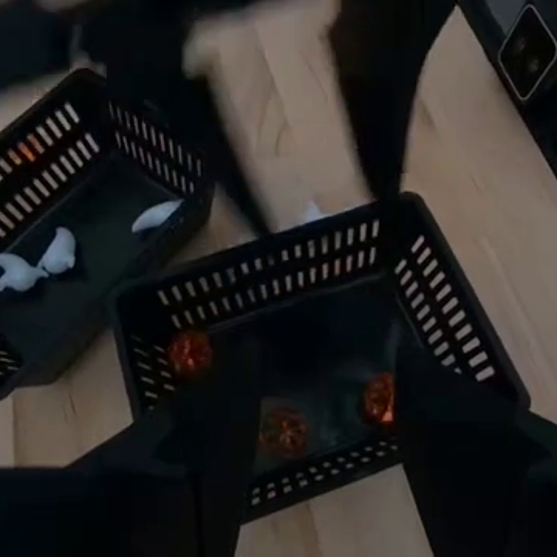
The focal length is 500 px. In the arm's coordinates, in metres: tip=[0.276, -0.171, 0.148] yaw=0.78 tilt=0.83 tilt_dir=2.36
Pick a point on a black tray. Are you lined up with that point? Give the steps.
Black tray: at (451, 310)
Spot straight below the gripper: (310, 463)
Error right in the image: about 0.066 m
Error up in the image: about 0.063 m
Image right, in the arm's axes = (cos(yaw), sin(yaw)) = (cos(0.78), sin(0.78)) = (0.711, 0.703)
Image up, in the arm's axes = (-sin(yaw), cos(yaw)) = (-0.703, 0.711)
Move = error right * image right + error up * image up = 0.066 * (0.711, 0.703) + 0.063 * (-0.703, 0.711) = (0.003, 0.091) m
Target = tip + move = (0.276, -0.171) + (0.003, 0.091) = (0.279, -0.080) m
Length of the move = sqrt(0.003^2 + 0.091^2) = 0.091 m
Lined up (within 0.02 m)? 0.091 >= 0.02, so no
